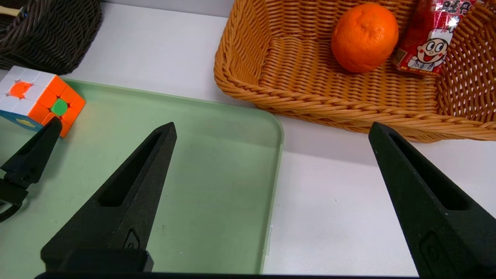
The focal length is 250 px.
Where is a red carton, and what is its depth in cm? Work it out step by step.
Position in the image: (429, 38)
Endpoints: (411, 22), (451, 42)
Size in the image = √((451 - 411)² + (42 - 22)²) = 45 px
True size ≈ 5.1 cm
Depth = focal length · true size / size in the image = 250 · 5.1 / 45 = 28.3 cm
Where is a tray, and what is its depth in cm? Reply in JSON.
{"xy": [193, 174], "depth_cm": 28.5}
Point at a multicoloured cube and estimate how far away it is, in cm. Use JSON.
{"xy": [38, 98], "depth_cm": 26.4}
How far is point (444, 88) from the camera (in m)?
0.306
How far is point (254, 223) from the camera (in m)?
0.261
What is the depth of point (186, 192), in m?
0.277
